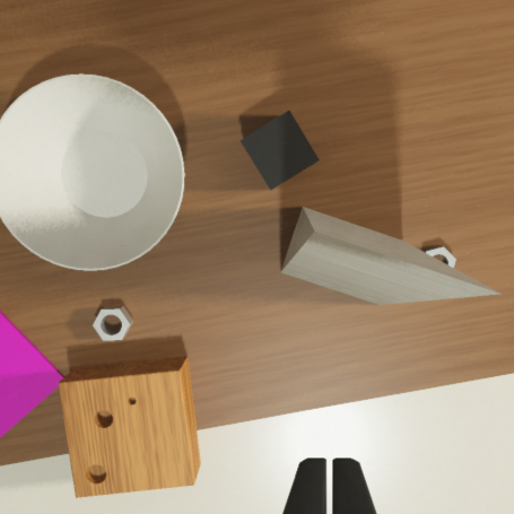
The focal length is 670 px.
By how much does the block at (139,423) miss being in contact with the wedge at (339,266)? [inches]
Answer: 3
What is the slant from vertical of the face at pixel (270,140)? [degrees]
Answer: 90
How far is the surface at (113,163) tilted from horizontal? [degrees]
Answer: 0
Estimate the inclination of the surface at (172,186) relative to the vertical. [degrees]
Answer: 36
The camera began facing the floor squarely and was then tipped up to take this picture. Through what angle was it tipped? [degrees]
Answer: 7
